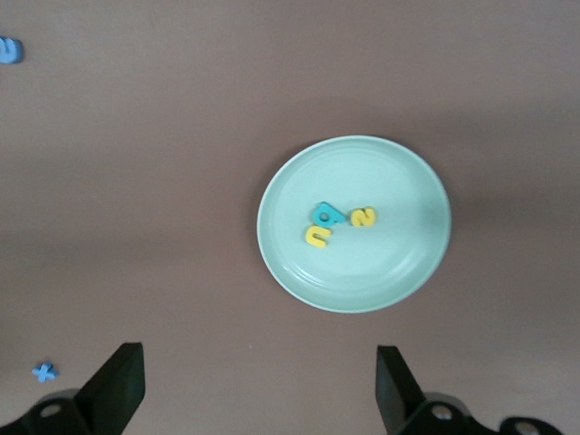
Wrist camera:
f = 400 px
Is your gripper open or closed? My gripper is open.
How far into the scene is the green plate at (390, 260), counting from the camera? approx. 17.5 in
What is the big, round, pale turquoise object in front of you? A plate
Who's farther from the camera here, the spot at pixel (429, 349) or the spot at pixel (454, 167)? the spot at pixel (429, 349)
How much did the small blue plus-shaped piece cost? I can't tell from the photo.
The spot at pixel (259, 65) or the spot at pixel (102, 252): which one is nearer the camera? the spot at pixel (259, 65)
